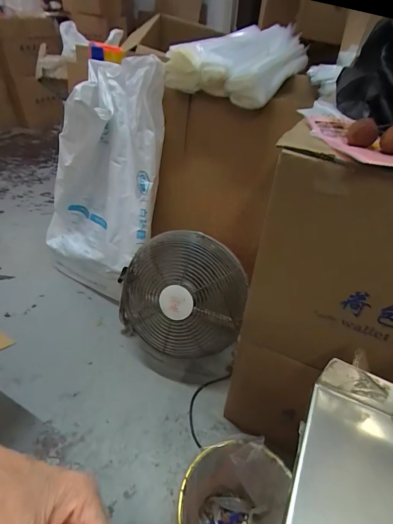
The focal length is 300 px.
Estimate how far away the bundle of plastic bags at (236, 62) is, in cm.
86.1
